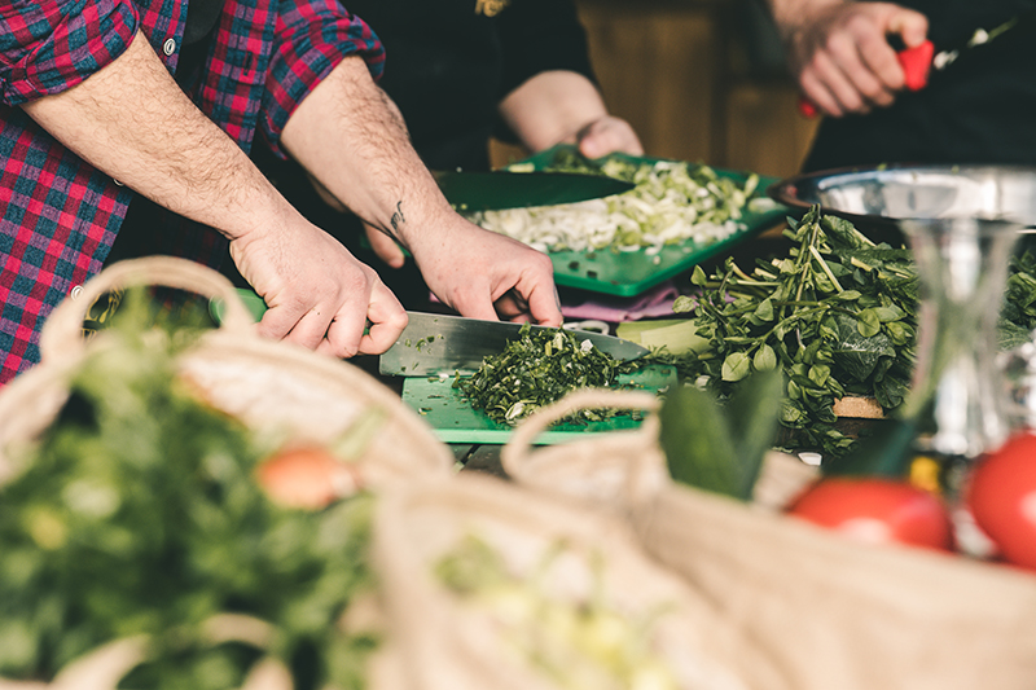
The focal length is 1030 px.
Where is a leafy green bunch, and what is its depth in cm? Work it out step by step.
Pixel: (811, 324)
Edge pixels: (681, 360), (914, 311)
Span in pixels = √((914 − 681)² + (360 − 311)²) = 238 px
Real span ≈ 16.2 cm
Distance from the camera = focal length × real span / span in pixels = 1030 × 16.2 / 238 = 70.1 cm
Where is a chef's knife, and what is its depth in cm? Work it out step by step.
Pixel: (469, 346)
Edge pixels: (381, 356), (645, 348)
Span in pixels = √((645 − 381)² + (356 − 348)²) = 264 px
Real span ≈ 20.2 cm
Distance from the camera = focal length × real span / span in pixels = 1030 × 20.2 / 264 = 78.8 cm
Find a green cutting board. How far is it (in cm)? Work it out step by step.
Pixel: (640, 263)
Edge pixels: (554, 268), (790, 211)
Span in pixels = √((790 − 554)² + (268 − 211)²) = 243 px
Real span ≈ 22.0 cm
Distance from the camera = focal length × real span / span in pixels = 1030 × 22.0 / 243 = 93.3 cm
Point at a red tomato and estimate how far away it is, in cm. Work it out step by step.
Pixel: (877, 511)
Edge pixels: (795, 499), (952, 527)
Span in pixels = √((952 − 795)² + (527 − 499)²) = 159 px
Real span ≈ 6.8 cm
Distance from the camera = focal length × real span / span in pixels = 1030 × 6.8 / 159 = 44.1 cm
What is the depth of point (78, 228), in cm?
77.6
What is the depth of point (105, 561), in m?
0.397
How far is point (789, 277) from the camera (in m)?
0.706
